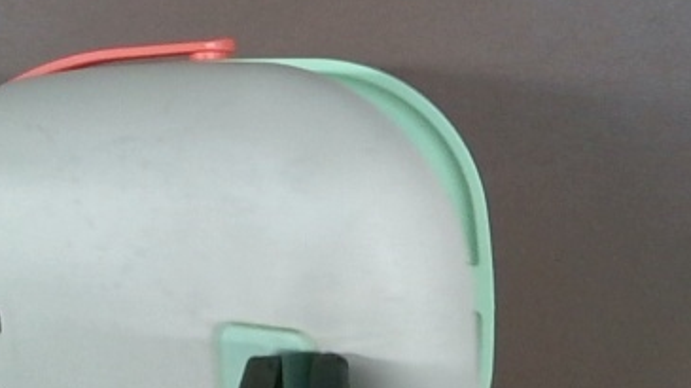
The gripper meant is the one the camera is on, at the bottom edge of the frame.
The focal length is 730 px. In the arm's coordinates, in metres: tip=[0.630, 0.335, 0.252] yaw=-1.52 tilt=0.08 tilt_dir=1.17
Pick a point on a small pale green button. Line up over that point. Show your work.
Small pale green button: pixel (275, 335)
Spot straight below the gripper: (367, 182)
Offset right in the image ≈ -0.008 m
Offset up in the image ≈ 0.006 m, after correcting for the viewing angle (in raw pixels, the point is below the landing spot)
Image right, in the arm's axes = (cos(yaw), sin(yaw)) = (cos(-1.52), sin(-1.52)) = (0.051, -0.999)
Image up, in the arm's axes = (-sin(yaw), cos(yaw)) = (0.999, 0.051)
Move = offset right * image right + offset up * image up = -0.008 * (0.051, -0.999) + 0.006 * (0.999, 0.051) = (0.006, 0.008) m
Goal = tip + move = (0.630, 0.335) + (0.006, 0.008) = (0.636, 0.343) m
Length of the move = sqrt(0.006^2 + 0.008^2) = 0.010 m
Already lined up (within 0.02 m)? 0.010 < 0.02, so yes
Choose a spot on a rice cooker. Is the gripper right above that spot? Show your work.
Rice cooker: pixel (190, 241)
Spot straight below the gripper: (367, 182)
Offset right in the image ≈ -0.028 m
Offset up in the image ≈ 0.026 m, after correcting for the viewing angle (in raw pixels, the point is below the landing spot)
Image right, in the arm's axes = (cos(yaw), sin(yaw)) = (cos(-1.52), sin(-1.52)) = (0.051, -0.999)
Image up, in the arm's axes = (-sin(yaw), cos(yaw)) = (0.999, 0.051)
Move = offset right * image right + offset up * image up = -0.028 * (0.051, -0.999) + 0.026 * (0.999, 0.051) = (0.025, 0.029) m
Goal = tip + move = (0.630, 0.335) + (0.025, 0.029) = (0.655, 0.364) m
Length of the move = sqrt(0.025^2 + 0.029^2) = 0.038 m
Lined up (within 0.02 m)? 0.038 >= 0.02, so no
